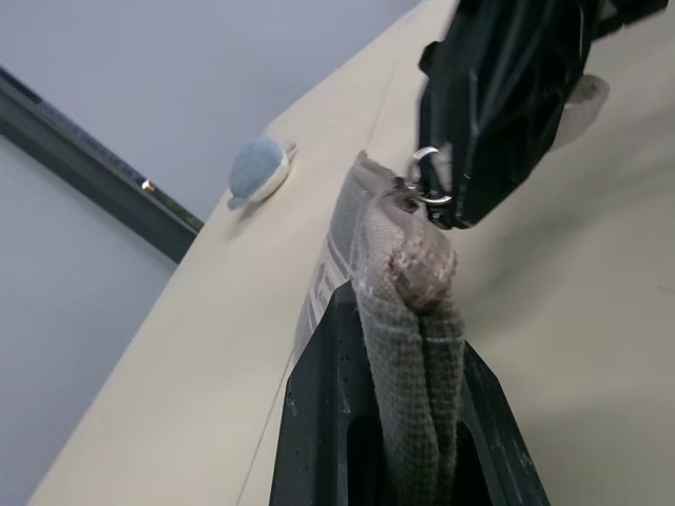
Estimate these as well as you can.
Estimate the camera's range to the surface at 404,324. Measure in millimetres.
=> The surface at 404,324 sits about 56 mm away.
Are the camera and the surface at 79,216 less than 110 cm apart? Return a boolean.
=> True
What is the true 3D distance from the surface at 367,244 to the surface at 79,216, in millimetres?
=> roughly 950 mm
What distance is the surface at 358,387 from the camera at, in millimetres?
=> Maybe 63 mm.
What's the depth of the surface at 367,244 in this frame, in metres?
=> About 0.066 m.
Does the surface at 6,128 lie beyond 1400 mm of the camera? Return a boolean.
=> False
